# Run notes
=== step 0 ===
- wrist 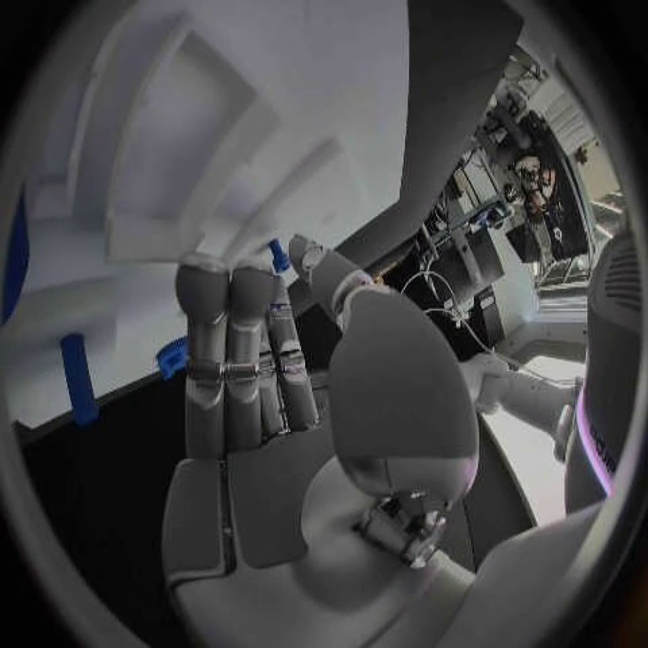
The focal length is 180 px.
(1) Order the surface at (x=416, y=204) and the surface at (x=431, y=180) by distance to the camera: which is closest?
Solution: Should be the surface at (x=431, y=180).
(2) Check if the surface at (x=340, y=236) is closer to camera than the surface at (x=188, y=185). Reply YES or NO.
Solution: NO
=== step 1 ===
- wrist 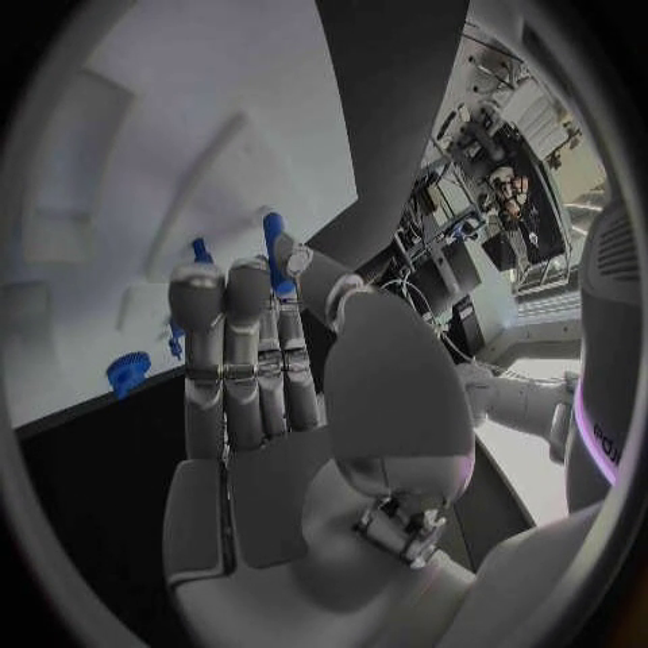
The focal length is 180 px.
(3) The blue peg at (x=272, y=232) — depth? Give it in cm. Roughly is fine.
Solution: That's 12 centimetres.
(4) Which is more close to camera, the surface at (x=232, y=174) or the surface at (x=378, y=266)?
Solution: Going with the surface at (x=232, y=174).
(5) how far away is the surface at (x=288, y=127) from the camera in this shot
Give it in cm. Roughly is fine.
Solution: It's 8 centimetres away.
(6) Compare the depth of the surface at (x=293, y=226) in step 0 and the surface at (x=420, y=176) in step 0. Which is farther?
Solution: That's the surface at (x=420, y=176) in step 0.
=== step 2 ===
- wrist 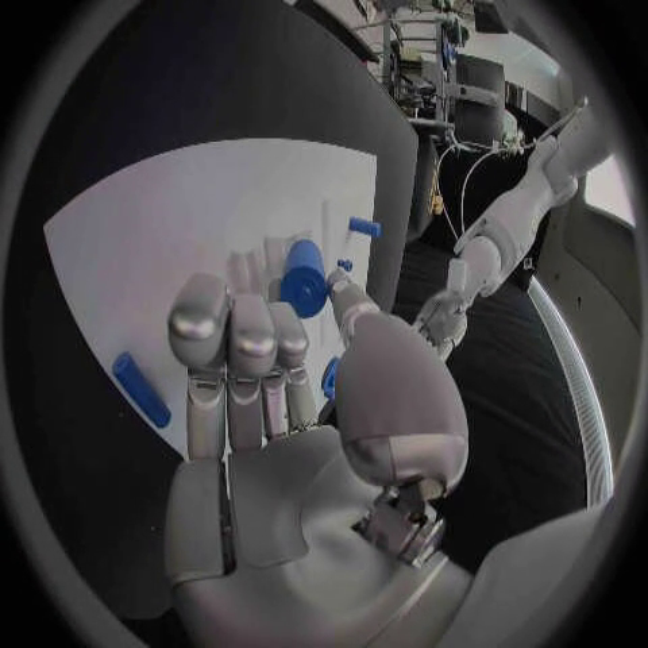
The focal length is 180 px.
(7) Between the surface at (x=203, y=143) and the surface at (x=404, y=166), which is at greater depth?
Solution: The surface at (x=404, y=166), it's more distant.
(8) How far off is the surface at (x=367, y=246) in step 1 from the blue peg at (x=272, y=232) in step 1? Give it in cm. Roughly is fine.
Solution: That's roughly 37 centimetres.
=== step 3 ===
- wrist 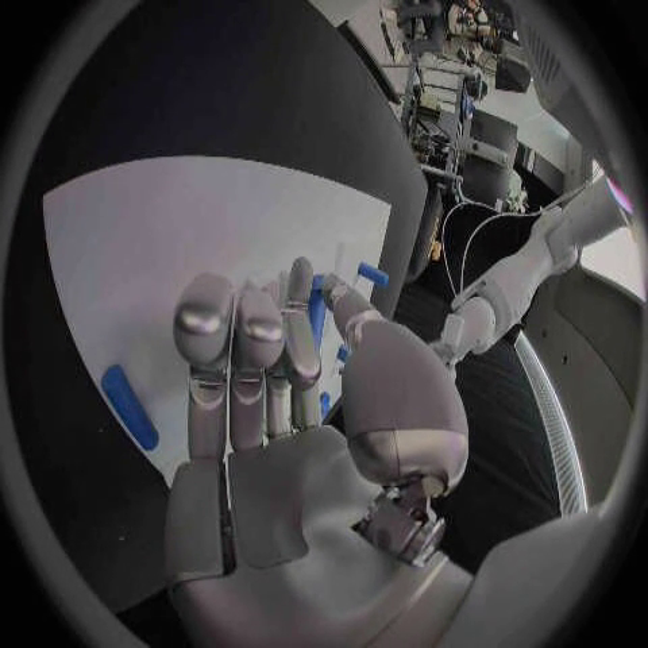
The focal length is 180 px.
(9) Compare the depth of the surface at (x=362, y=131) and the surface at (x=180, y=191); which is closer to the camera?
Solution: The surface at (x=180, y=191), I think.
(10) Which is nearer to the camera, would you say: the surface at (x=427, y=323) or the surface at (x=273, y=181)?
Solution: It looks like the surface at (x=273, y=181) is nearer.
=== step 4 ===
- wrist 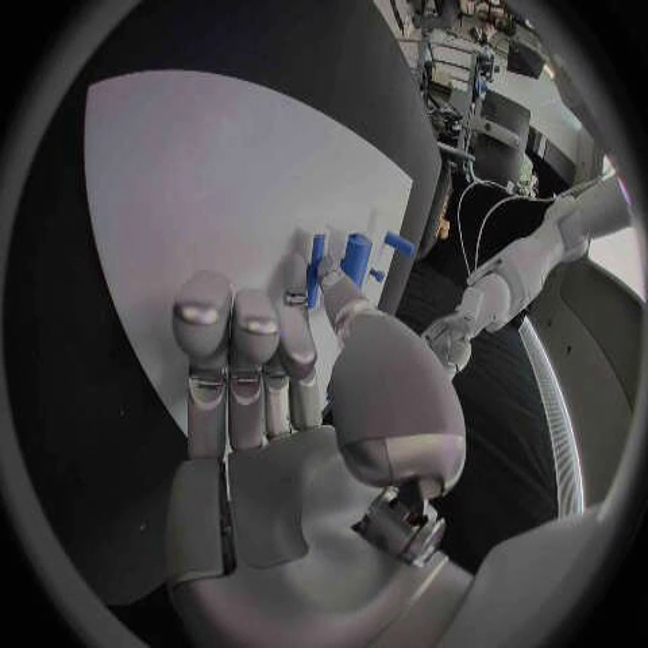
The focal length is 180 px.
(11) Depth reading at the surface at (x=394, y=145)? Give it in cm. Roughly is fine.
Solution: Roughly 17 centimetres.
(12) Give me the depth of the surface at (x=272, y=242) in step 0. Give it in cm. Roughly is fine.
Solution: That's 13 centimetres.
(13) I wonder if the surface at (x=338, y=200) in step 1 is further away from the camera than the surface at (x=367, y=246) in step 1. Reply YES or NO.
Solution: NO
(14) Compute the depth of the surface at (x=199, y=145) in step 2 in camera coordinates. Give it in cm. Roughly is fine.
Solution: The depth is 8 centimetres.
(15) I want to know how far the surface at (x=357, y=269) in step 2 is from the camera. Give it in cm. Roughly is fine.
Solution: Roughly 31 centimetres from the viewpoint.
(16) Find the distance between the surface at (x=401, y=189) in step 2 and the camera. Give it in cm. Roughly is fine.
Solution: Maybe 43 centimetres.
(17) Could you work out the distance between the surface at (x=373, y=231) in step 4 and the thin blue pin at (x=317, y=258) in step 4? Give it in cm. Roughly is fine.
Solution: approx 12 centimetres
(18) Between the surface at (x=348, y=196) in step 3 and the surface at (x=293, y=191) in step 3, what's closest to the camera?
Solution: Looks like the surface at (x=293, y=191) in step 3.
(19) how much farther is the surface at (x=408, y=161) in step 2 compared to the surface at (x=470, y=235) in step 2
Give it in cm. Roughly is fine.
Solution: Approximately 15 centimetres.
